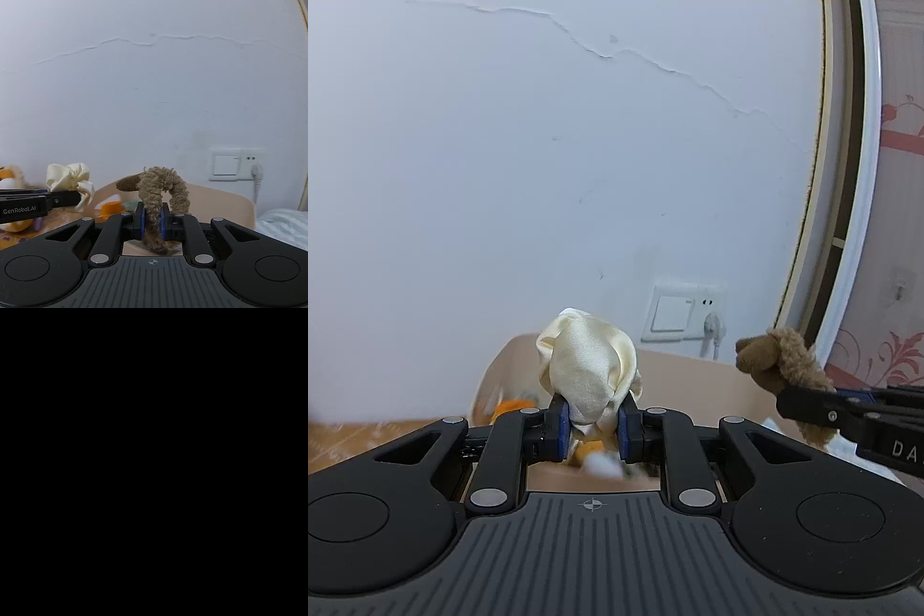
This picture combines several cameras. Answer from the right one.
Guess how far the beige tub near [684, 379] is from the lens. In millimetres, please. 404mm
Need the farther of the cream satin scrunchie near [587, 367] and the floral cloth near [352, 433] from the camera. the floral cloth
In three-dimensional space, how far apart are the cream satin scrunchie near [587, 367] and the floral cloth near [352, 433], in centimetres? 33.7cm
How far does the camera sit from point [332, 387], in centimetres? 28.1cm
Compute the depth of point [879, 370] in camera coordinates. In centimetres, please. 55.9cm
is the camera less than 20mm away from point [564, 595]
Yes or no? no
